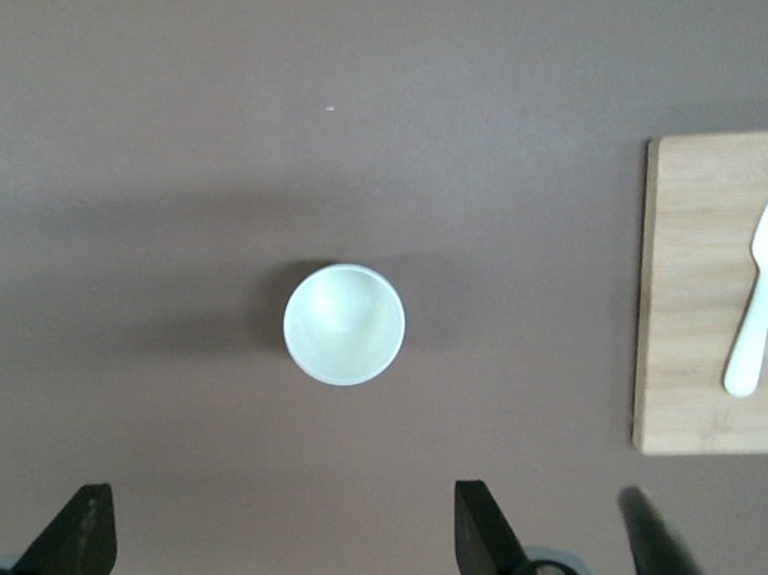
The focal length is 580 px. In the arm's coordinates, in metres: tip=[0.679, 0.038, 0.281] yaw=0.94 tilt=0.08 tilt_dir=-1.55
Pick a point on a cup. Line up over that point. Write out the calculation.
Cup: at (342, 326)
Spot straight below the gripper: (326, 300)
Gap right in the picture ~ 0.011 m
Gap up in the picture ~ -0.020 m
Picture right, in the arm's axes = (cos(yaw), sin(yaw)) = (cos(0.94), sin(0.94)) = (0.590, 0.808)
Picture up, in the arm's axes = (-sin(yaw), cos(yaw)) = (-0.808, 0.590)
Move = gap right * picture right + gap up * picture up = 0.011 * (0.590, 0.808) + (-0.020) * (-0.808, 0.590) = (0.023, -0.003) m
New position = tip + move = (0.679, 0.038) + (0.023, -0.003) = (0.702, 0.035) m
Distance to move = sqrt(0.023**2 + (-0.003)**2) = 0.023 m
Lined up before the move (within 0.02 m)? 0.023 >= 0.02, so no
